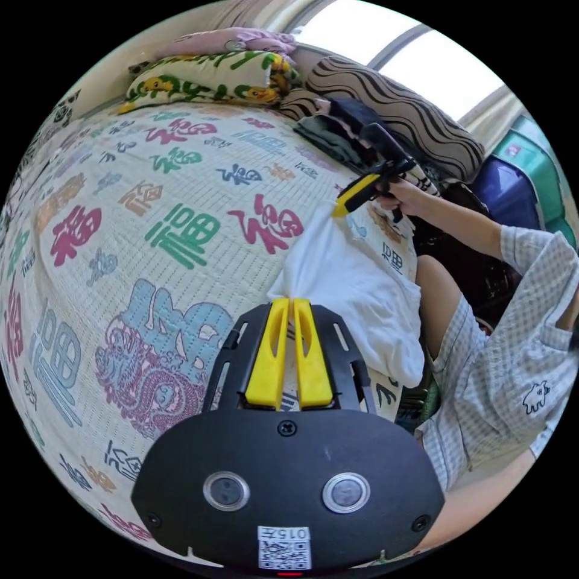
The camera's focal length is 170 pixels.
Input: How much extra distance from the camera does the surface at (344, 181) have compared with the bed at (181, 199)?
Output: approx. 8.5 inches
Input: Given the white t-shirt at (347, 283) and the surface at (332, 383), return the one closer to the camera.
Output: the surface at (332, 383)
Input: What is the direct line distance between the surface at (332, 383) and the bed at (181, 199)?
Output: approx. 11.1 inches
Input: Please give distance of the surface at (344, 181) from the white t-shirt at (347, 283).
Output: approx. 13.8 inches
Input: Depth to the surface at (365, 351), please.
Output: approx. 8.8 inches
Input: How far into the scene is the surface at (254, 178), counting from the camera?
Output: approx. 10.3 inches
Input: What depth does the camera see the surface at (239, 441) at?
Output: approx. 1.6 inches
